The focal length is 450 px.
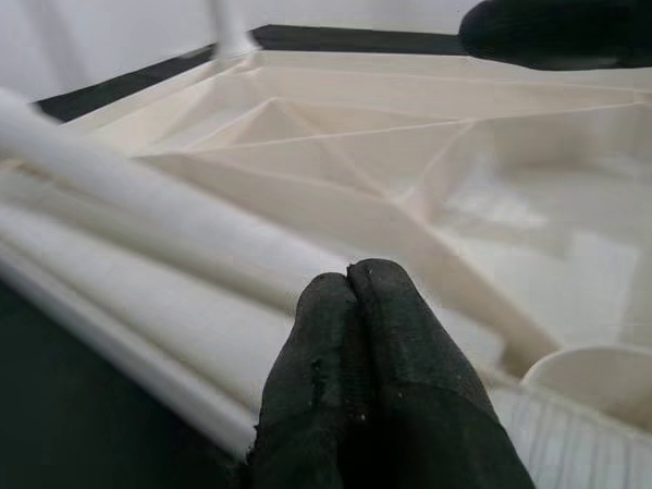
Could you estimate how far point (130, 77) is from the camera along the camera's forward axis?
2.037 feet

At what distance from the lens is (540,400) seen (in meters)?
0.10

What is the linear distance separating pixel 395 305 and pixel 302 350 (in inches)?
0.67

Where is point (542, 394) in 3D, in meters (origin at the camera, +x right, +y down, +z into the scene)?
(0.051, 0.035, 0.105)

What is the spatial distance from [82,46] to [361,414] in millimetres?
704

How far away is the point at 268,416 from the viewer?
0.06 meters

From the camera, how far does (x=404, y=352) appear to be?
0.209 ft

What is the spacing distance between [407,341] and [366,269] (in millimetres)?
22

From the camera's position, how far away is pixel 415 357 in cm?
6.3

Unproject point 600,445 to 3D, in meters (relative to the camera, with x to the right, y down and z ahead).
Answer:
(0.059, 0.044, 0.097)

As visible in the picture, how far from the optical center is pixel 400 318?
2.73 inches

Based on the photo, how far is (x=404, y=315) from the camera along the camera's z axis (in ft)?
0.23

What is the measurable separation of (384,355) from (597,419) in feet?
0.22

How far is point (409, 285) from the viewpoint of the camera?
80mm

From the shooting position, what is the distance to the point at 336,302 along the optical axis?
7.6cm

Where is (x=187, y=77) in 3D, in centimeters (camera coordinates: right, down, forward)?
(-11.6, -14.0, 37.0)
